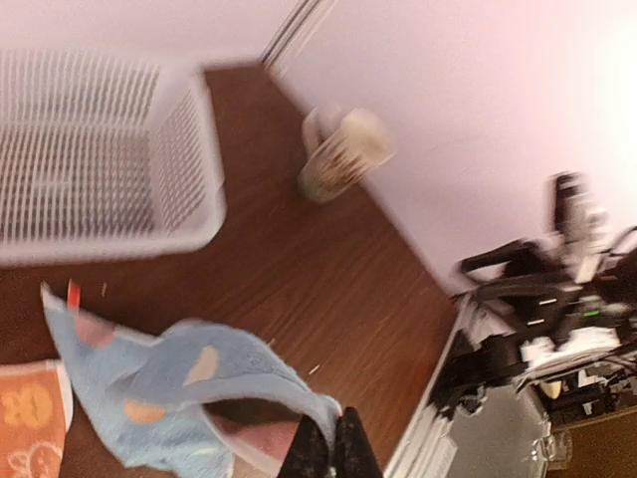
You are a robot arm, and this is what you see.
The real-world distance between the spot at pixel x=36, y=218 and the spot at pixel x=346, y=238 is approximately 45.3 centimeters.
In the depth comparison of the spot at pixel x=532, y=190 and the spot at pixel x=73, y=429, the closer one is the spot at pixel x=73, y=429.
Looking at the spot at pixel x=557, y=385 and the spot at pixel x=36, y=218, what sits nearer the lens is the spot at pixel x=36, y=218.
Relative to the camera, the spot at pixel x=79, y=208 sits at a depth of 30.3 centimeters.
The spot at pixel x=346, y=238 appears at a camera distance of 55.9 centimeters.
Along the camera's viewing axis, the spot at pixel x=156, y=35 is 41.3 centimeters out.
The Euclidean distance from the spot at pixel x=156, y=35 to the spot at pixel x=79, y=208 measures 31.6 centimeters.
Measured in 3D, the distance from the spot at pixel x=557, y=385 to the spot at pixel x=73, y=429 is 113.9 centimeters.
